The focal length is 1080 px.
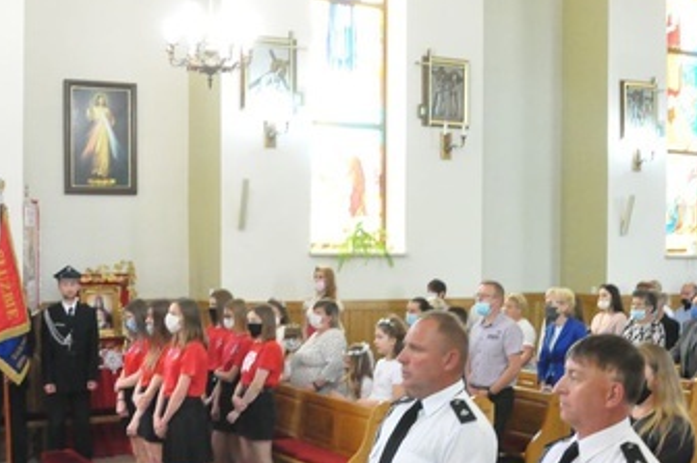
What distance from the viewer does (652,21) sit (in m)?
14.0

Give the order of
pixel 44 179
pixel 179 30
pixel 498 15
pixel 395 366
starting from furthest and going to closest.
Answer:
1. pixel 498 15
2. pixel 44 179
3. pixel 179 30
4. pixel 395 366

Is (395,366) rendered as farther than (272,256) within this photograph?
No

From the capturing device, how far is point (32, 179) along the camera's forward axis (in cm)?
1113

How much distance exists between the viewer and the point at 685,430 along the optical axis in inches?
154

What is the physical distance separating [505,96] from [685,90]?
2981mm

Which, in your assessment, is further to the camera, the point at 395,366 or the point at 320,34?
the point at 320,34

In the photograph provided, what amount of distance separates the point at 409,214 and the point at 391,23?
219cm

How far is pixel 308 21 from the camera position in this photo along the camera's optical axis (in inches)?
461

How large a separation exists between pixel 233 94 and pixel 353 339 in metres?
2.90

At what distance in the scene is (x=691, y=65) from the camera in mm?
15119

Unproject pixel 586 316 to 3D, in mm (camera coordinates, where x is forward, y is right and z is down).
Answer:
(14119, 3143, 1122)

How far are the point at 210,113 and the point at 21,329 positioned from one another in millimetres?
3252

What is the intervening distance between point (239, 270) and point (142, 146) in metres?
1.74

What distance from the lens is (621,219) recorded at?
13.6 m

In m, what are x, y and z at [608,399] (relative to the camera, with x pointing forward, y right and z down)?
(2.57, 0.63, 0.41)

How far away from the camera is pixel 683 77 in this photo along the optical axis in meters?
15.0

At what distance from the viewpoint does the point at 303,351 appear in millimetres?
8129

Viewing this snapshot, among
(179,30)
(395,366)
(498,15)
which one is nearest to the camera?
(395,366)

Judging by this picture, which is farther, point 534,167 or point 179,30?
point 534,167

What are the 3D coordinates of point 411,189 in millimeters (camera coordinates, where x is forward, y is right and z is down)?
(12245, 719, -464)

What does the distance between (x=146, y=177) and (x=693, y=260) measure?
738cm

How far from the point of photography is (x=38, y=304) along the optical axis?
34.3 feet
